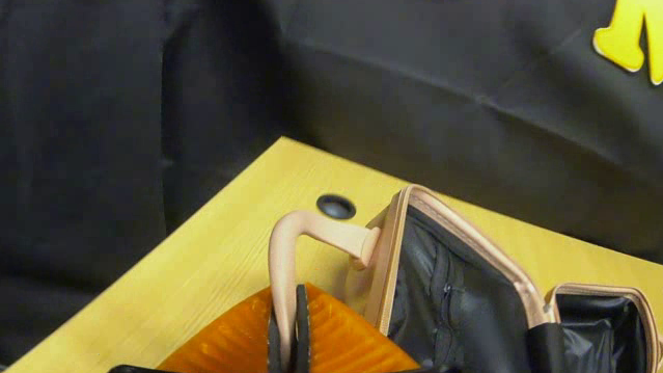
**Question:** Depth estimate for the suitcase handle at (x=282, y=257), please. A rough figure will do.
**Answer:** Approximately 13 cm.

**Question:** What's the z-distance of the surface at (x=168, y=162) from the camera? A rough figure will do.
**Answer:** Approximately 54 cm.

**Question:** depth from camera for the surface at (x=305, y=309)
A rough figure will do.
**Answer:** Approximately 12 cm.

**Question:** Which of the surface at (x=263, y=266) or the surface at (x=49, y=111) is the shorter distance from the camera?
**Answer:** The surface at (x=263, y=266).

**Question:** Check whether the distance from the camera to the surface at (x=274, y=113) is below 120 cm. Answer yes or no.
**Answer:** Yes.

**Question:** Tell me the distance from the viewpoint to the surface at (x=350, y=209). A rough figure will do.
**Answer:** Approximately 41 cm.

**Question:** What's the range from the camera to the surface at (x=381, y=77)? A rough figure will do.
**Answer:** Approximately 45 cm.

